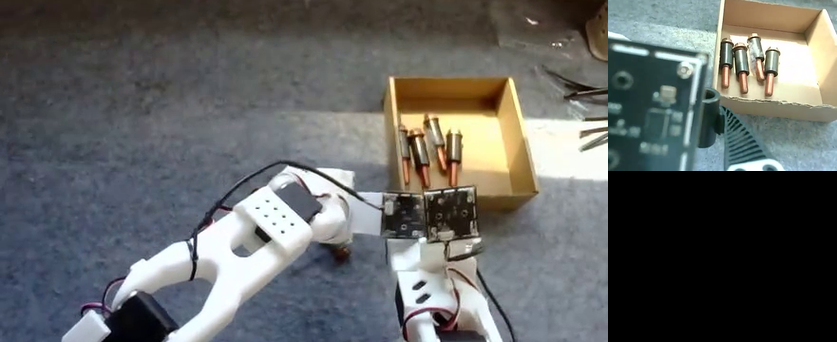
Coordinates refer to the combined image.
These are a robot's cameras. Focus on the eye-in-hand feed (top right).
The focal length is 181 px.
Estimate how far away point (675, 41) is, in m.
0.271
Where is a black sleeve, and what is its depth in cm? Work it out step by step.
Position in the image: (708, 121)
Edge pixels: (710, 146), (715, 90)
Size in the image = √((715 - 710)² + (146 - 90)²) = 56 px
Actual size ≈ 3.6 cm
Distance from the camera = focal length × actual size / size in the image = 181 × 3.6 / 56 = 11.6 cm
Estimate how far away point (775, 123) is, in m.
0.218
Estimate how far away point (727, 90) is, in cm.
23.3
